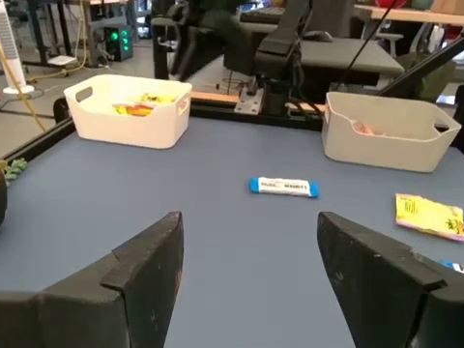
the slim blue-and-white candy bar at x=264, y=185 lateral offset	right 5 cm
the yellow packet at x=427, y=217 fingertip range	37 cm
